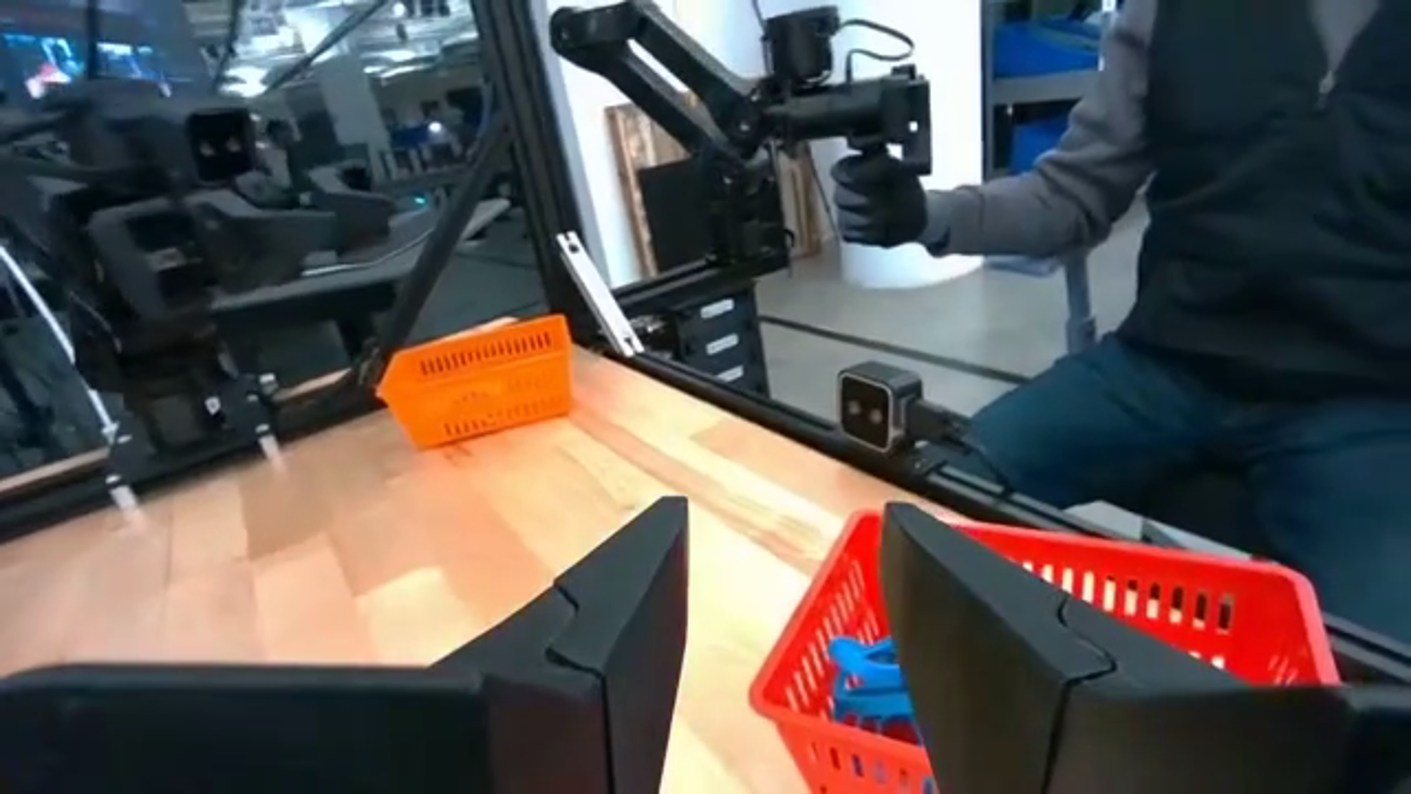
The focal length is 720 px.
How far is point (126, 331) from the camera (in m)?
0.534
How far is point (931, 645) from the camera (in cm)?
8.5
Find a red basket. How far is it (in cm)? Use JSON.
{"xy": [1226, 607], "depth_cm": 24.4}
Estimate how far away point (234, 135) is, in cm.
46.9
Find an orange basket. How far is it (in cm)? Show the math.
Pixel: (472, 384)
Edges: (386, 404), (568, 359)
Size in the image = sqrt((568 - 386)^2 + (404 - 359)^2) = 187 px
Actual size ≈ 13.9 cm
Distance = focal length * actual size / size in the image = 720 * 13.9 / 187 = 53.5 cm
